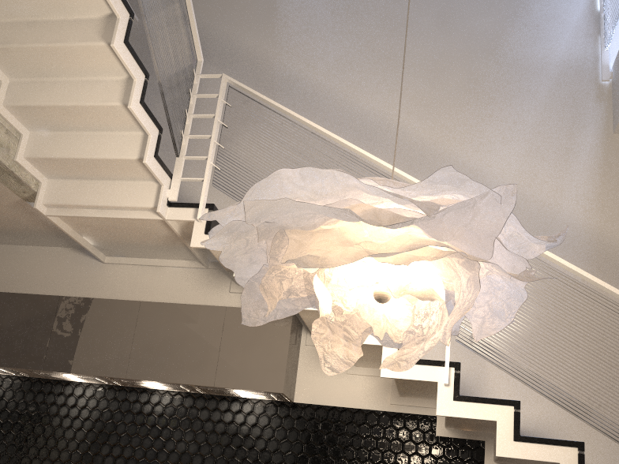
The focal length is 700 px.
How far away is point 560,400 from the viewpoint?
11.1 feet

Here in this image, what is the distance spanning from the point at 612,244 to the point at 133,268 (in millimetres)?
3316

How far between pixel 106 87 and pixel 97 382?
6.70 ft

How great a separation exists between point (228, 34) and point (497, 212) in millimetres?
4535

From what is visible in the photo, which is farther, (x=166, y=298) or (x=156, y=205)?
(x=166, y=298)

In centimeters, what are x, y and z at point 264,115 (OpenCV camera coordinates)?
(-27, -71, 432)

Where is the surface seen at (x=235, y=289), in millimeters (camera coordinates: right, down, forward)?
(-522, 405, 4909)

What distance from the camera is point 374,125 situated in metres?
5.26

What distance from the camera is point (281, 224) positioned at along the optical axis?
1894 millimetres

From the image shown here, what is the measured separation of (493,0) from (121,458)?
4.34m

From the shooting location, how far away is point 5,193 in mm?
4425

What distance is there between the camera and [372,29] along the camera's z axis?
220 inches

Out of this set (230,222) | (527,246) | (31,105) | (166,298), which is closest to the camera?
(230,222)

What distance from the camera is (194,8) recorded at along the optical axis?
19.7ft

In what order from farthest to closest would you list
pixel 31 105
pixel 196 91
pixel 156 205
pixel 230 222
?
1. pixel 196 91
2. pixel 156 205
3. pixel 31 105
4. pixel 230 222

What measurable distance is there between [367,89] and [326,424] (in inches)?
99.3

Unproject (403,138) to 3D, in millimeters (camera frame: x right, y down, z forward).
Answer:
(680, -680, 5177)

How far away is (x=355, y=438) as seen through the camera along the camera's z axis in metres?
4.38

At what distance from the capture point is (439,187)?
170 cm

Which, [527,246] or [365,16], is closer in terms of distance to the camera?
[527,246]

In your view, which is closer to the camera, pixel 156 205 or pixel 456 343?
pixel 156 205

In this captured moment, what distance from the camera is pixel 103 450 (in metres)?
4.61

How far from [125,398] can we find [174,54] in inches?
91.2
